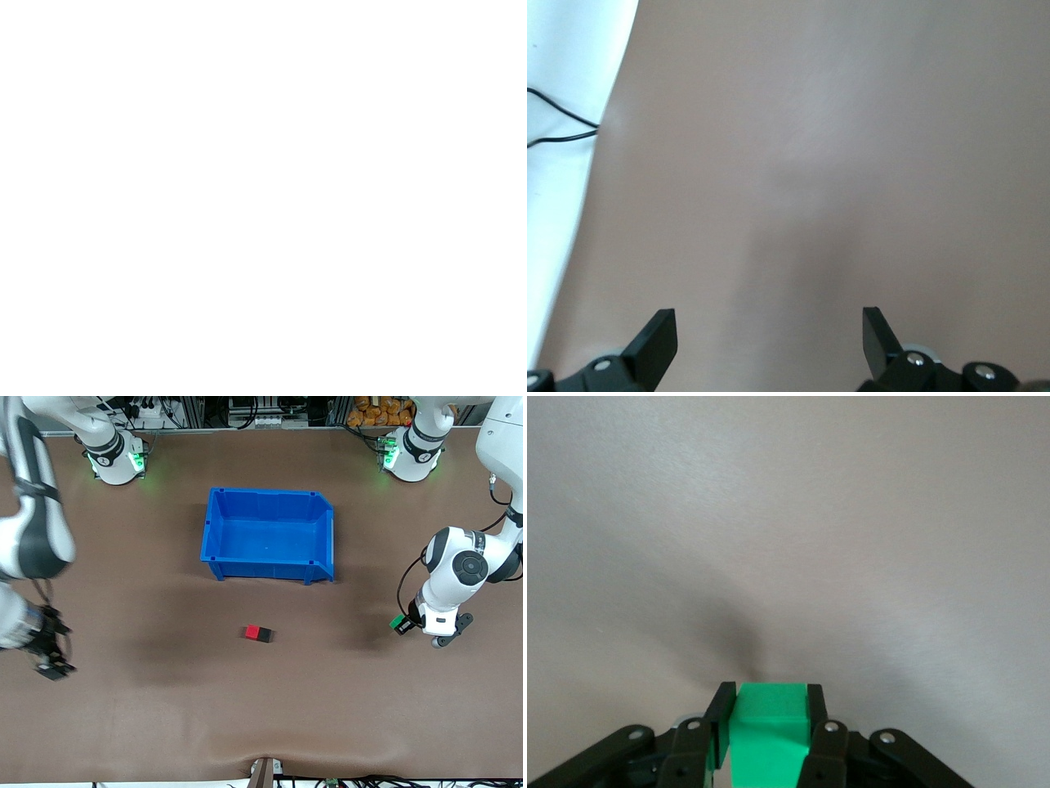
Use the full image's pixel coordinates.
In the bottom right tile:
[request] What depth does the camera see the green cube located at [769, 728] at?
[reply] I'd estimate 13.2 cm.
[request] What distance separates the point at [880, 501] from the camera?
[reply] About 19.4 cm from the camera.
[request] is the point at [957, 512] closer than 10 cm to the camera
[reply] No
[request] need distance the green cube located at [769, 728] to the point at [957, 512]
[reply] About 16.7 cm.
